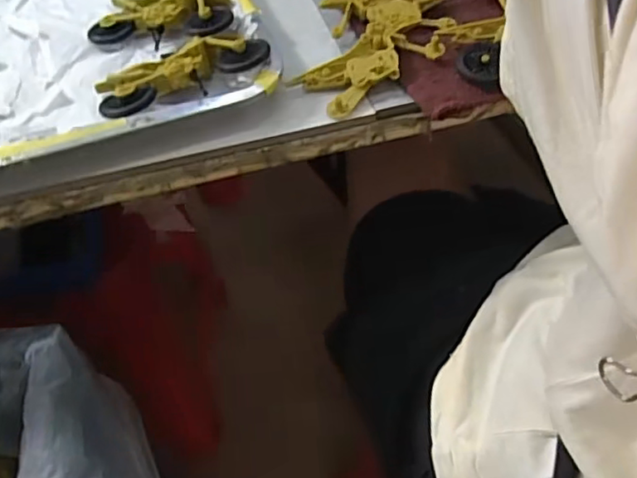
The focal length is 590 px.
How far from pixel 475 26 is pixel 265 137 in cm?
17.5

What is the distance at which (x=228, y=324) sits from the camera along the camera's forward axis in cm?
113.3

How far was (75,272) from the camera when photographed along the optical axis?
0.702m

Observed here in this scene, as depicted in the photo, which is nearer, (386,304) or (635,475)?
(635,475)

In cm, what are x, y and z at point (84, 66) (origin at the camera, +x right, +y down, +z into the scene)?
(-17.9, -13.1, 42.6)

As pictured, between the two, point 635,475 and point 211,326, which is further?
point 211,326

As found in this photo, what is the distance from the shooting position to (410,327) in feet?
1.493

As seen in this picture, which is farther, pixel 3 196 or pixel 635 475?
pixel 3 196

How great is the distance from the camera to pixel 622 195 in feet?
0.448

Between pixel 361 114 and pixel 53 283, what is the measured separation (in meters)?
0.478

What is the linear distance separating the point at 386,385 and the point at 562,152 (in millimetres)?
263

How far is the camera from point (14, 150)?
346 millimetres

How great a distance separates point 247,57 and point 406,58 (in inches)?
4.55

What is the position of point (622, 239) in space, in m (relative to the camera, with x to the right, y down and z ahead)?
(0.067, 0.000, 0.137)

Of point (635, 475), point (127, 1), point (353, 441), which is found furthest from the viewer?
point (353, 441)

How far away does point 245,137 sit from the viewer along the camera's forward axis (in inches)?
15.05

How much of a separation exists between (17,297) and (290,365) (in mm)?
569

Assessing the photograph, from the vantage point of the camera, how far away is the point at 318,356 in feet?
3.763

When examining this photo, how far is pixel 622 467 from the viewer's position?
0.293m

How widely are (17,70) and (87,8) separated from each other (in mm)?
85

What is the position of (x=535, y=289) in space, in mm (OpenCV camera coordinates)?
(147, 33, 417)

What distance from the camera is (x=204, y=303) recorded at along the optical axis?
112.5 cm

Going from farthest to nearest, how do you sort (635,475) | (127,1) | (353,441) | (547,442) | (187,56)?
1. (353,441)
2. (127,1)
3. (187,56)
4. (547,442)
5. (635,475)
